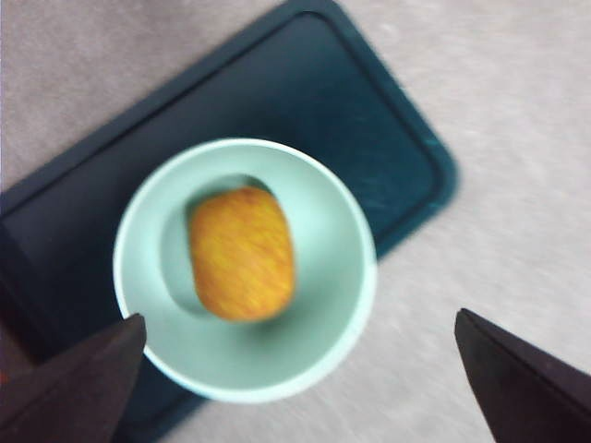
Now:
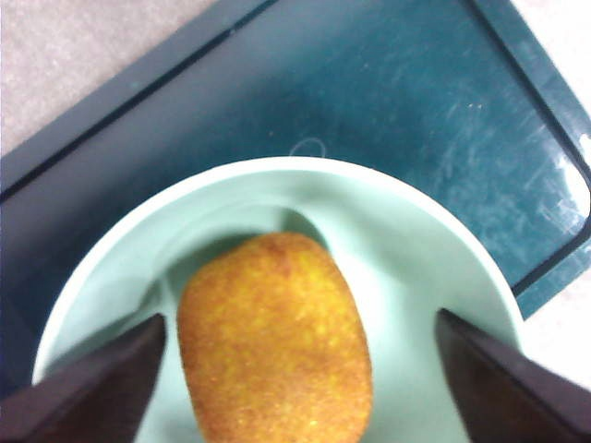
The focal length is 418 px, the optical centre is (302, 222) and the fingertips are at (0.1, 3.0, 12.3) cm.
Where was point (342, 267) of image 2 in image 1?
[282, 207]
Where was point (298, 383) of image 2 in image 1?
[252, 259]
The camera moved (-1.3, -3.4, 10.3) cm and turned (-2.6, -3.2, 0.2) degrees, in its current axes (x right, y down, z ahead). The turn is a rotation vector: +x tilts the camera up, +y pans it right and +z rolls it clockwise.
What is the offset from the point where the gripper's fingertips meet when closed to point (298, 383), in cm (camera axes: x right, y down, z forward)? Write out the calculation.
Match in image 1: (252, 259)
Lens distortion: small
With the camera's turn undone = (252, 259) rotated by (2.6, 3.2, -0.2) degrees = (276, 240)
Disparity in y = 240 - 383 = -143 px
Pixels from centre = 240 - 222 = 18 px
Depth = (focal length × move down - pixels from centre × move ahead) / disparity = (418 × (-3.4) - 18 × 10.3) / (-143) = (-1421.2 - 185.4) / (-143) = -1606.6 / (-143) = 11.2 cm
Right of the camera = (x - centre x) × depth / focal length = (298 - 302) × 11.2 / 418 = -0.1 cm
Down from the camera = (y - centre y) × depth / focal length = (383 - 222) × 11.2 / 418 = 4.3 cm
Offset = (right, down, depth) - fingertips = (-0.1, 4.3, 11.2) - (0.1, 3.0, 12.3) = (-0.2, 1.3, -1.1) cm
Between the fingers? yes
